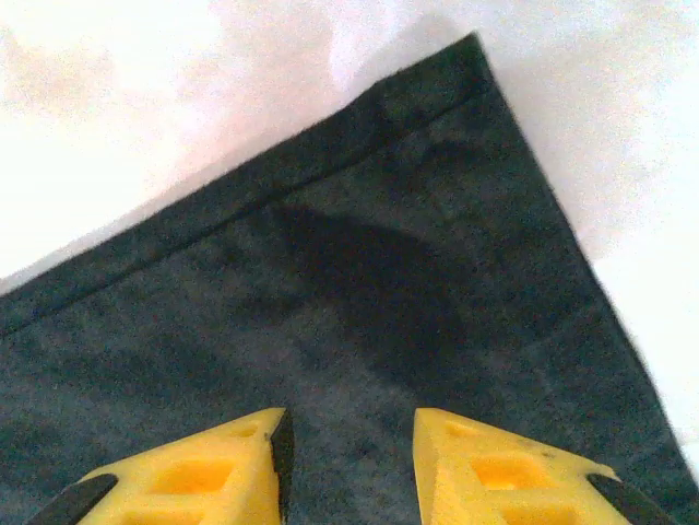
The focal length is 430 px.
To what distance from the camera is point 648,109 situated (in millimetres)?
98

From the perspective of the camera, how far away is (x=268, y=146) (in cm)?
10.6

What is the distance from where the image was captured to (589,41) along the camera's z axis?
0.10 metres

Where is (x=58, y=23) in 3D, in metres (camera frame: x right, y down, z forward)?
(-0.071, -0.059, 0.104)

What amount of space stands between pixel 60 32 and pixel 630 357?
16.4cm

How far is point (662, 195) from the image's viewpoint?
0.332 ft

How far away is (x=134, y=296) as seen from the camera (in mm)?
114

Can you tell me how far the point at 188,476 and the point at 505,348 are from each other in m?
0.08

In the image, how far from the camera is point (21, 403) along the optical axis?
0.12 meters

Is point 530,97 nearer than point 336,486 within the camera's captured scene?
Yes

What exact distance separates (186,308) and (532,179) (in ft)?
0.30

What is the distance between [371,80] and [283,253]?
47 millimetres

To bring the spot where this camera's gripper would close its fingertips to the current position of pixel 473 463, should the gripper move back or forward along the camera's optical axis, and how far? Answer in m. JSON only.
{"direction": "back", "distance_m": 0.026}

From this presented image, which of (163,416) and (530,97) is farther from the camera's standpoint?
(163,416)

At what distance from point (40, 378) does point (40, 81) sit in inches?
3.16

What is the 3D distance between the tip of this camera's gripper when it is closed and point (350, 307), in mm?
30

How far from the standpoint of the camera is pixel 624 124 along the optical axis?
0.324ft

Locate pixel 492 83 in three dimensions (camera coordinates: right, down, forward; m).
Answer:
(0.032, -0.042, 0.097)

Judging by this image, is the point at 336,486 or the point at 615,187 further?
the point at 336,486

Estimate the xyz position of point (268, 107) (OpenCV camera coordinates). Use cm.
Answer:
(-2.0, -3.9, 10.4)

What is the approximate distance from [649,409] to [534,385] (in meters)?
0.03

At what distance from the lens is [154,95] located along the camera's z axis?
0.10 metres

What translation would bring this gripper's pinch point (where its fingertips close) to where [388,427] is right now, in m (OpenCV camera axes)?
(0.010, 0.008, 0.023)

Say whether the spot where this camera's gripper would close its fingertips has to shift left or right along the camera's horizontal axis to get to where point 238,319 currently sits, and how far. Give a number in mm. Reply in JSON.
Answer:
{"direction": "left", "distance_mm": 30}

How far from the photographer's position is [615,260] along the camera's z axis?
10.5 centimetres
